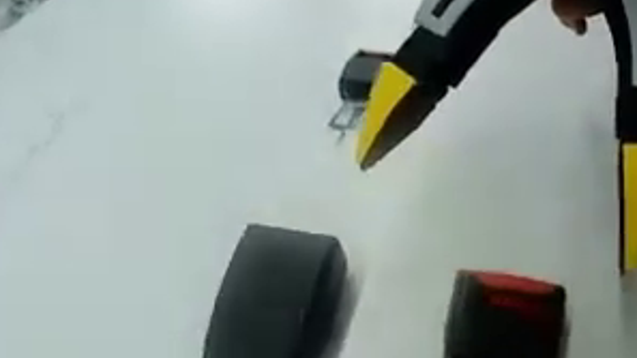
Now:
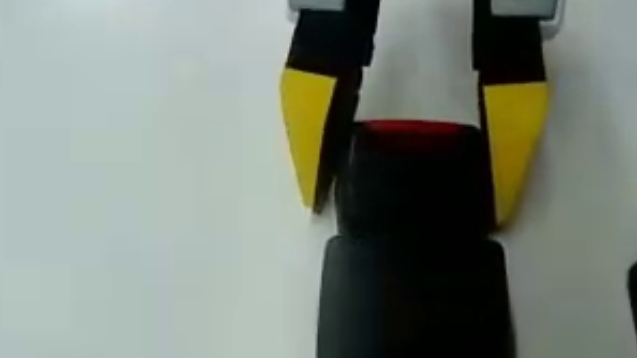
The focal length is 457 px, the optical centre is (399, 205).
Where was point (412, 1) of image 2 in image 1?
hidden
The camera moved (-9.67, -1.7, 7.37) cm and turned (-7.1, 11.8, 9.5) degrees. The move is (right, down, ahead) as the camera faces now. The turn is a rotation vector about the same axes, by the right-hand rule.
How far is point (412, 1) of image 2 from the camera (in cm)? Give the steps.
In image 1: hidden, so can't triangulate
Depth by eye ≈ 26.3 cm
